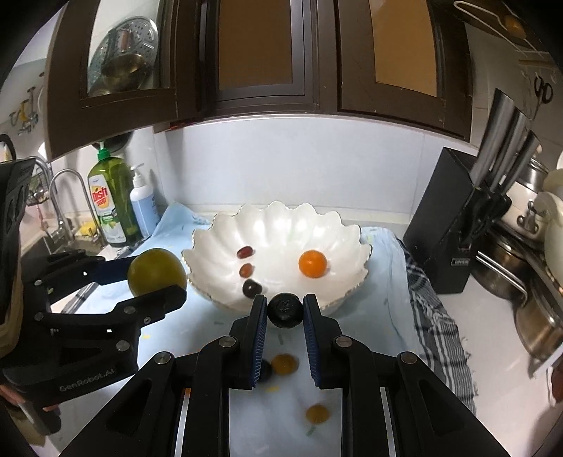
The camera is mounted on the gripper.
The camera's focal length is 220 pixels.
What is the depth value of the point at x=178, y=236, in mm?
454
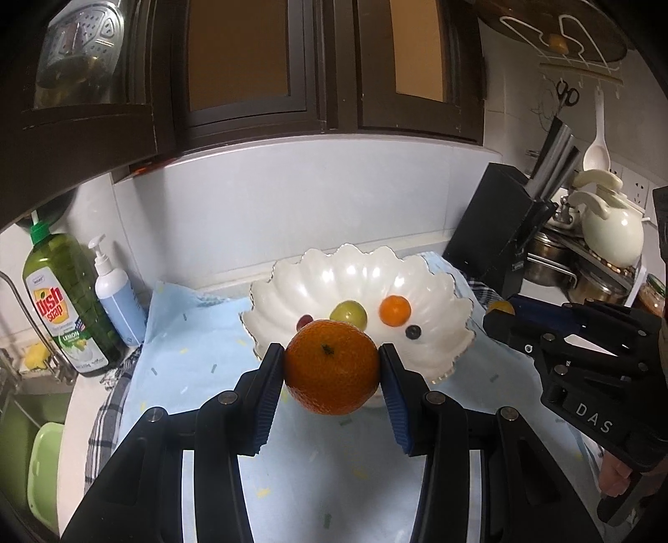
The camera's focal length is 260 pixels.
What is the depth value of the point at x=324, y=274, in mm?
403
